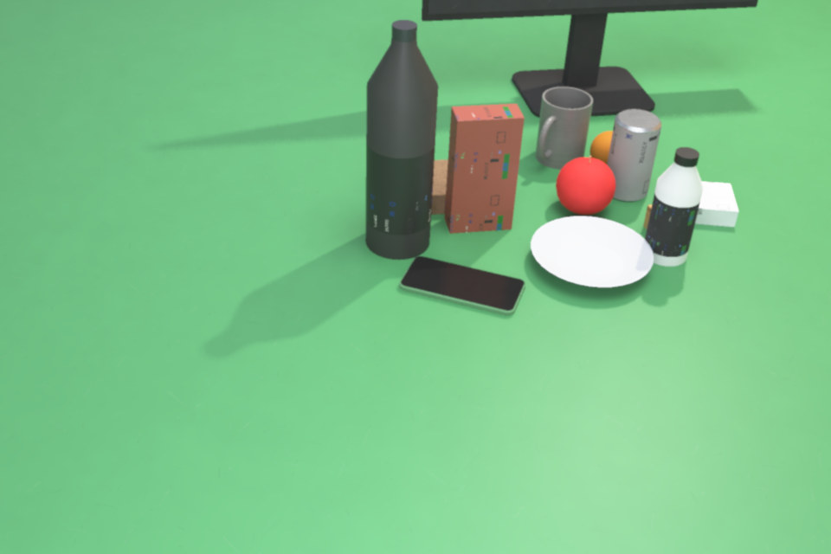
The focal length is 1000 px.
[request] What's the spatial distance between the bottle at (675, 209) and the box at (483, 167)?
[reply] 0.8 feet.
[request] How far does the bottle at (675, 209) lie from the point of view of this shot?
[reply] 4.2 feet.
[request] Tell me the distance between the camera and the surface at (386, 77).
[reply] 3.9 feet.
